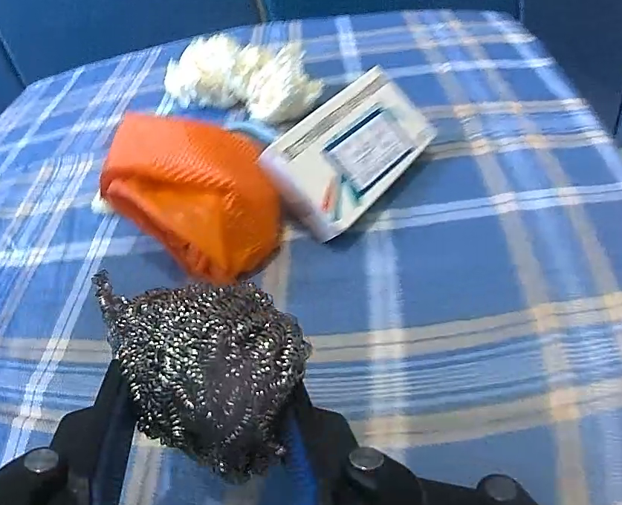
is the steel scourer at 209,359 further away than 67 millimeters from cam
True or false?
True

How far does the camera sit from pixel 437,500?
73 millimeters

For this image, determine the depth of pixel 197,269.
199 millimeters

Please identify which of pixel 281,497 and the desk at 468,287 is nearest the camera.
Pixel 281,497

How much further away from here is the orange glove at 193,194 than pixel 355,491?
113 millimeters

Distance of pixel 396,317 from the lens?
182 millimeters

